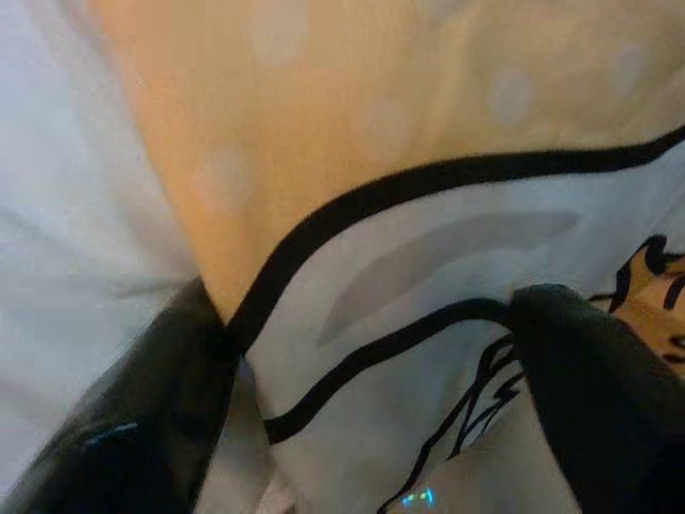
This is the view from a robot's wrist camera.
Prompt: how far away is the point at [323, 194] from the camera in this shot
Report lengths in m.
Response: around 0.075 meters

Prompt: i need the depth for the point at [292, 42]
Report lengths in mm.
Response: around 65 millimeters

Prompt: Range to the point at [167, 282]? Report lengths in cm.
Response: around 9.1 centimeters

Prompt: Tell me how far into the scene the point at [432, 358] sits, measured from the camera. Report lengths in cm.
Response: around 10.9 centimeters

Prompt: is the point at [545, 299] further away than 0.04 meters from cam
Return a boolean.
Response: true

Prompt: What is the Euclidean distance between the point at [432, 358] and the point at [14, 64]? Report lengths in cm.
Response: around 10.3 centimeters

